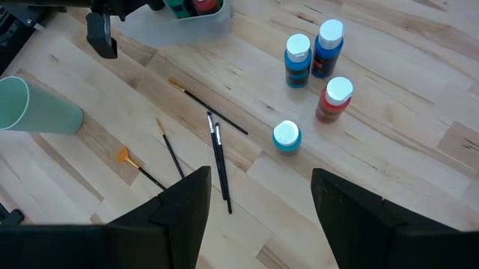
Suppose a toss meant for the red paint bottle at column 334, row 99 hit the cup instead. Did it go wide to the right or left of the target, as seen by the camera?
left
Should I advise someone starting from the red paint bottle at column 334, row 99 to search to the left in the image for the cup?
yes
